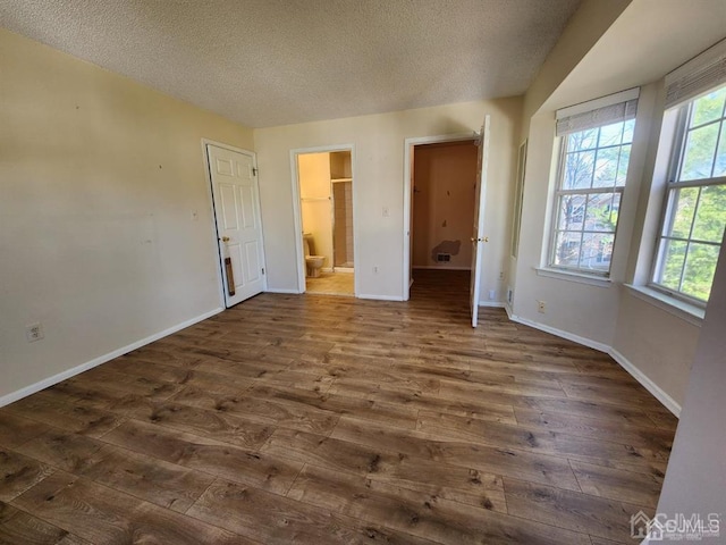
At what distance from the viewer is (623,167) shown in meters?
2.25

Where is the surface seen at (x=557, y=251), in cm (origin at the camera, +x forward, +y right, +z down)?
(279, 191, -21)

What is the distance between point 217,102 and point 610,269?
4155mm

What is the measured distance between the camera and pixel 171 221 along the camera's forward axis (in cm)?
298

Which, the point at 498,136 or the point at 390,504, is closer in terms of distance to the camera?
the point at 390,504

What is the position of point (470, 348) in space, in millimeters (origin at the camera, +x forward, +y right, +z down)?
(2555, 964, 678)

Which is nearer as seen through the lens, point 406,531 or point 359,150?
point 406,531

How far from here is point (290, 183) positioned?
4082mm

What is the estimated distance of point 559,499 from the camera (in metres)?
1.21

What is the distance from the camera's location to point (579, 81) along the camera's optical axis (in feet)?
6.62

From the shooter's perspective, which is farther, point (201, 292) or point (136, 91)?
point (201, 292)

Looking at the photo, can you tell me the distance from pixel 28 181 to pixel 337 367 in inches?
100

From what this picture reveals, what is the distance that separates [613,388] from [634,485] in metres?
0.86

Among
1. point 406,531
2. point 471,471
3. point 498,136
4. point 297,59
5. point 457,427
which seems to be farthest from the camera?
point 498,136

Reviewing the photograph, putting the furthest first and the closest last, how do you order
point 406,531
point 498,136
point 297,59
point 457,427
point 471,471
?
point 498,136
point 297,59
point 457,427
point 471,471
point 406,531

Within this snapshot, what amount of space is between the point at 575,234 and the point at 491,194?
1.07 metres

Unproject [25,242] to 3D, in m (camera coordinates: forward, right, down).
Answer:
(1.97, -2.34, -0.21)

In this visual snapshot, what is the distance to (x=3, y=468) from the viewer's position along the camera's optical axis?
1409mm

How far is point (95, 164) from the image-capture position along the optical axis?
233 centimetres

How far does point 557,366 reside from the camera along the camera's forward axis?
2229 millimetres

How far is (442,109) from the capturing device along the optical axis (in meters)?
3.35

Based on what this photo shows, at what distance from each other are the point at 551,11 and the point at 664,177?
4.42 ft

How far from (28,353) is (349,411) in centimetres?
231
